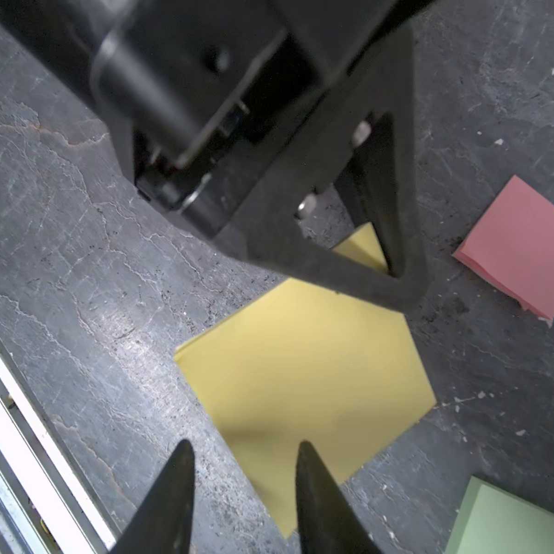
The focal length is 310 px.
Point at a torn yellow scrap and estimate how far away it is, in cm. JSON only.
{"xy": [309, 368], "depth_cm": 10.4}
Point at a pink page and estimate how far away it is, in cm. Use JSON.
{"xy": [527, 247], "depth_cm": 23.6}
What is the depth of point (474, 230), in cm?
24.0
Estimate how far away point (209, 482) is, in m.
0.239
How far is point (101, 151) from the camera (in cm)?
26.0
